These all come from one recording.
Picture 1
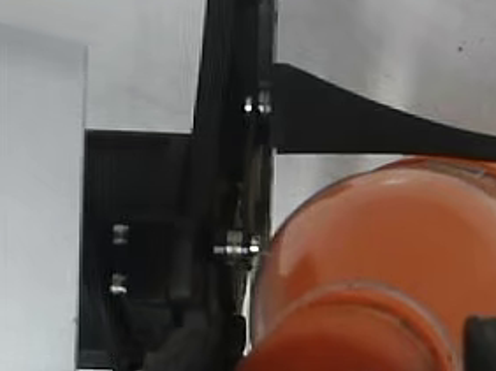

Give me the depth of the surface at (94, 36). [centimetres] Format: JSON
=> {"result_cm": 39.4}
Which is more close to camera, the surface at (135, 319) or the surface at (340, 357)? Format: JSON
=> {"result": "surface at (340, 357)"}
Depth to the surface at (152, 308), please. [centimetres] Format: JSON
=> {"result_cm": 21.7}
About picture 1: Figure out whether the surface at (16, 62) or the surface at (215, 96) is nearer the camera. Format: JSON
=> {"result": "surface at (16, 62)"}
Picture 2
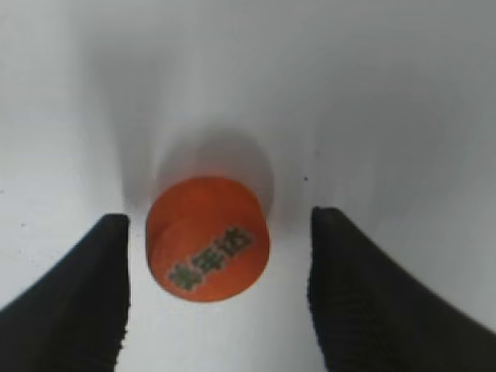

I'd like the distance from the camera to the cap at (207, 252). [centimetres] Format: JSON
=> {"result_cm": 11.4}
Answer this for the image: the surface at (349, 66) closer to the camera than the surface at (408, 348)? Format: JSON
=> {"result": false}
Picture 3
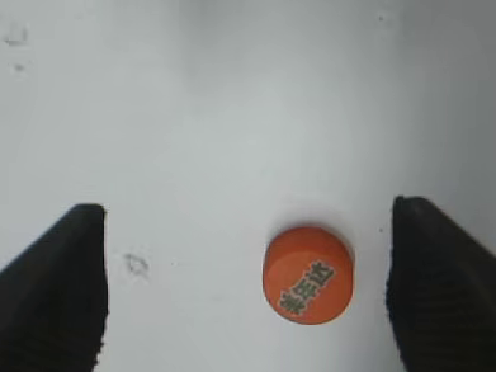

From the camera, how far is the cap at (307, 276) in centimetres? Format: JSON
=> {"result_cm": 20.1}
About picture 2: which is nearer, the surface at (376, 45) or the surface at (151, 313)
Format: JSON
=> {"result": "surface at (376, 45)"}
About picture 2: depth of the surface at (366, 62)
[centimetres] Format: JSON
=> {"result_cm": 11.3}
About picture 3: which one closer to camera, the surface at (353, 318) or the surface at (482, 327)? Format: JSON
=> {"result": "surface at (482, 327)"}
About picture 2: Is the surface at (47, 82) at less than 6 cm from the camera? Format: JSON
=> {"result": false}
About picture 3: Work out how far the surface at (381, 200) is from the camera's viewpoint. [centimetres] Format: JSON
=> {"result_cm": 19.8}
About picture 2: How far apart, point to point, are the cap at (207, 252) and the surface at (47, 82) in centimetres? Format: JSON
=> {"result_cm": 5.2}
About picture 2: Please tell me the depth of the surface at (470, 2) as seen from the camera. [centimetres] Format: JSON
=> {"result_cm": 10.7}
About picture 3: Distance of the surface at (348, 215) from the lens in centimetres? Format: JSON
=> {"result_cm": 20.1}
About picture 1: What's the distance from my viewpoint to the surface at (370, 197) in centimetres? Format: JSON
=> {"result_cm": 16.5}
